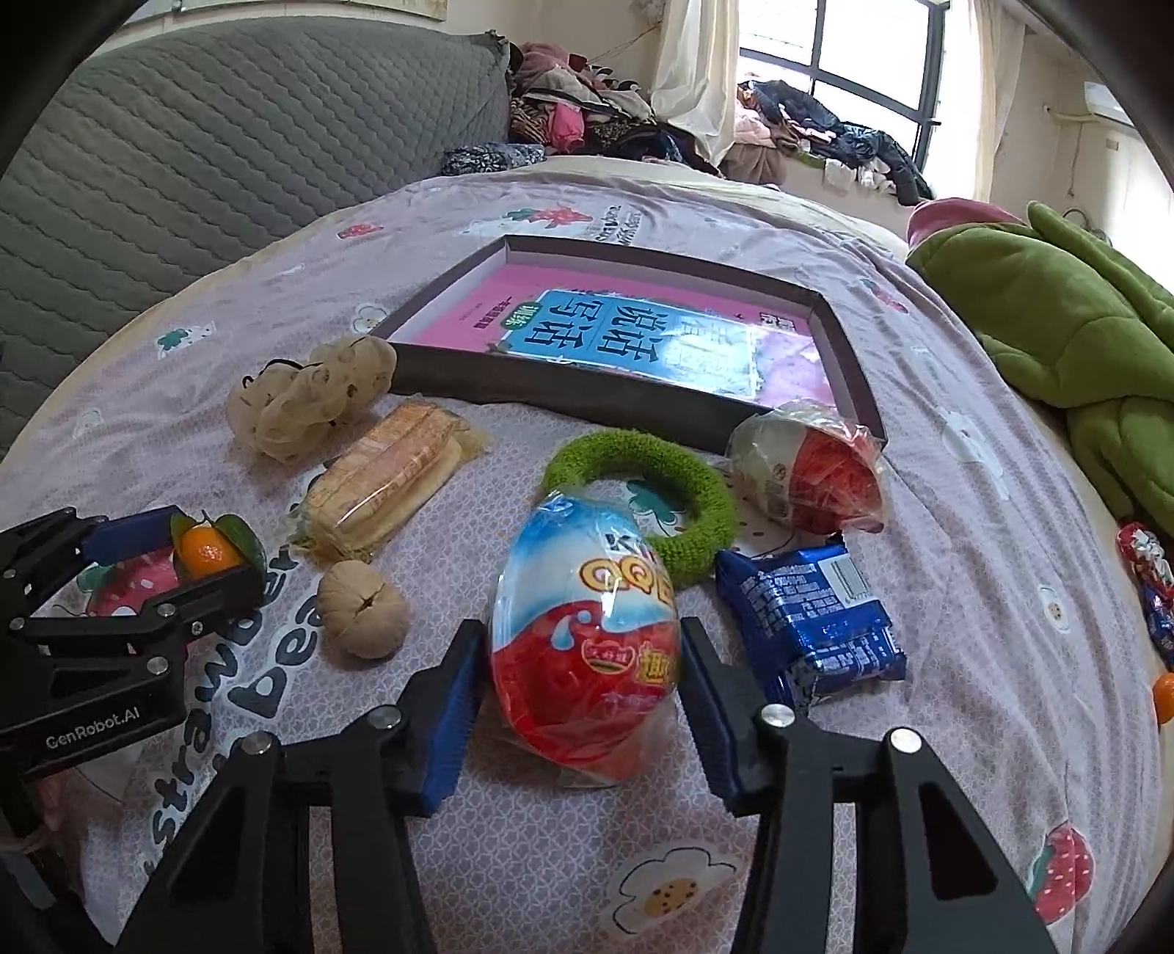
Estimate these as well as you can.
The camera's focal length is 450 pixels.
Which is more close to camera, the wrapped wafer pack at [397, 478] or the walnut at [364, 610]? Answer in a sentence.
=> In the comparison between the wrapped wafer pack at [397, 478] and the walnut at [364, 610], the closer to the camera is the walnut.
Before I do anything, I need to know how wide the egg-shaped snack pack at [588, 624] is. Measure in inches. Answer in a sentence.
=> Side to side, the width of the egg-shaped snack pack at [588, 624] is about 1.7 in.
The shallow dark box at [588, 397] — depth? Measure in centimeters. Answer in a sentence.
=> Measured from the camera, the shallow dark box at [588, 397] is 22.1 cm away.
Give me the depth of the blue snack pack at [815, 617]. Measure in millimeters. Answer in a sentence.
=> From where the picture was taken, the blue snack pack at [815, 617] is about 130 mm away.
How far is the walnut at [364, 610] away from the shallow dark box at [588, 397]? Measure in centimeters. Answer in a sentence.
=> The shallow dark box at [588, 397] lies at a distance from the walnut at [364, 610] of about 15.0 cm.
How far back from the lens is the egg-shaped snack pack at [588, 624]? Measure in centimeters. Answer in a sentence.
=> The z-distance from the camera to the egg-shaped snack pack at [588, 624] is 9.2 cm.
